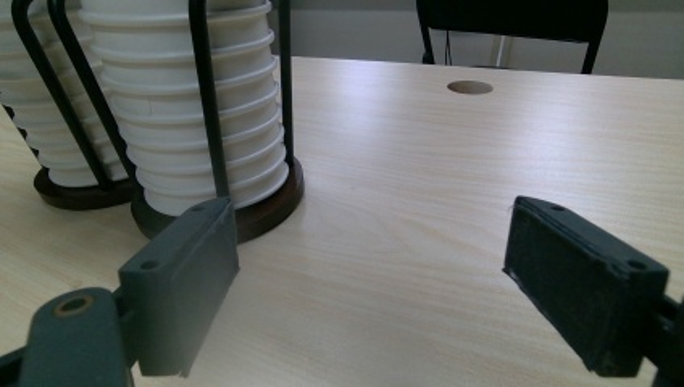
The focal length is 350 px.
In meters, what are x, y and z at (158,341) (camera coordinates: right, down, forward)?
(-0.036, 0.029, 0.068)

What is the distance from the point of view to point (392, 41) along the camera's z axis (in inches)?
62.01

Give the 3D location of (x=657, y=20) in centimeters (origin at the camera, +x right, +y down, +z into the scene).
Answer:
(105.7, -57.9, 117.0)

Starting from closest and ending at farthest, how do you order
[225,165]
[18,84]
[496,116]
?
[225,165] → [18,84] → [496,116]

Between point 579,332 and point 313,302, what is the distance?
11.0 centimetres

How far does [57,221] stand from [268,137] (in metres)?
0.152

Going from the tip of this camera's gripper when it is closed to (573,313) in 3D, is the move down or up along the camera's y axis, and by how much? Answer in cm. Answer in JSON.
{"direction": "down", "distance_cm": 1.9}

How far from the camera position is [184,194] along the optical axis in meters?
0.180

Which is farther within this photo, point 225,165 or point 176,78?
point 225,165

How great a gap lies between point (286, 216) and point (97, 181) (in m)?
0.129

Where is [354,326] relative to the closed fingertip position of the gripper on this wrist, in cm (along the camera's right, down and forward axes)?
(-0.3, 5.0, 3.6)

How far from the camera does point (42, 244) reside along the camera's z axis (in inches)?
8.00

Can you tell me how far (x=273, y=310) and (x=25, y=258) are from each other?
0.150m

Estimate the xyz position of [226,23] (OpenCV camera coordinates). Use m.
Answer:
(-0.049, -0.073, 0.150)

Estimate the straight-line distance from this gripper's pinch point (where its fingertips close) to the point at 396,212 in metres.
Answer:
0.103

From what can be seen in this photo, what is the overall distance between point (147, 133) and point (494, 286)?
0.179 meters

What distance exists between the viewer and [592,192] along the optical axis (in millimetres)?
219

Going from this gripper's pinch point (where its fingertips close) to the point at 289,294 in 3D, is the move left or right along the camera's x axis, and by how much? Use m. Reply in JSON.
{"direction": "left", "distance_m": 0.033}

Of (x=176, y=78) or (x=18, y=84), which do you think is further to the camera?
(x=18, y=84)

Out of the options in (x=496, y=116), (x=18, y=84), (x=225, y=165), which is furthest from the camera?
(x=496, y=116)

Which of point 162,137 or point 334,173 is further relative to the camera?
point 334,173

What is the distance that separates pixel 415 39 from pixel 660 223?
150.8 cm

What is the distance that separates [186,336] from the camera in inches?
2.83

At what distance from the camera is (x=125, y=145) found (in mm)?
196

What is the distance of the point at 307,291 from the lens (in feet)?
0.544

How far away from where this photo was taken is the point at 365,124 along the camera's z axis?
32.0 centimetres

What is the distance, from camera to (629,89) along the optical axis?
0.364 meters
